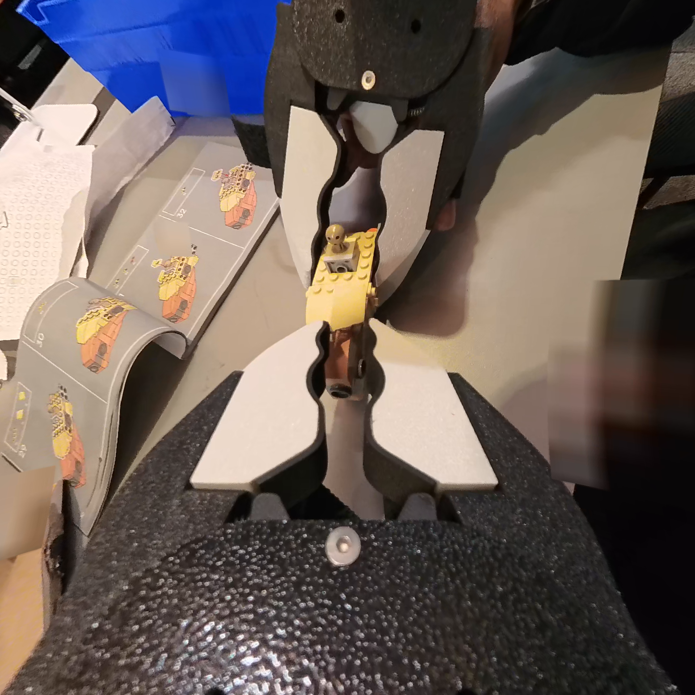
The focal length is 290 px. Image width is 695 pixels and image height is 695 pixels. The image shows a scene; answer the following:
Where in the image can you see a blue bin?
(158,56)

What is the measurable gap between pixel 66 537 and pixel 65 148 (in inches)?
15.36

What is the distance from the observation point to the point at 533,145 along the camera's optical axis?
0.205 meters

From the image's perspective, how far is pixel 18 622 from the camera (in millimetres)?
193

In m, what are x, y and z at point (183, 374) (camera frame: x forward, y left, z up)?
(0.222, 0.125, -0.021)

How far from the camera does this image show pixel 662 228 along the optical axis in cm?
24.0

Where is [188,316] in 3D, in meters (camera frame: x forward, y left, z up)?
(0.232, 0.126, 0.025)

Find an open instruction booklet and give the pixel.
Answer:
[180,263]

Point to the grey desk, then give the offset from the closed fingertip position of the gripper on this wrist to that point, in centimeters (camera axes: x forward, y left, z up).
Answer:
(508, 263), offset (4.1, -10.2, 4.2)

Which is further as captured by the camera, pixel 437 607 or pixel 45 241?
pixel 45 241

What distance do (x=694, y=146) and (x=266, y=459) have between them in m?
0.442

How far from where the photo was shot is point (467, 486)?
0.062 m

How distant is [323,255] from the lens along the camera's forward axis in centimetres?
17.4

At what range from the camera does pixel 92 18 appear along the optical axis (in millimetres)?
246

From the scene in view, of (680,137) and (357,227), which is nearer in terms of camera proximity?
(357,227)

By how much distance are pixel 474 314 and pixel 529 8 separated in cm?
16.2

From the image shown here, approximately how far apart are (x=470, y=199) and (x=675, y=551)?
218 mm

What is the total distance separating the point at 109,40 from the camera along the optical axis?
262 millimetres

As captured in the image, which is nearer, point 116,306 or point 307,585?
point 307,585

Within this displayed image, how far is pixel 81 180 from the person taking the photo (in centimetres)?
30.0
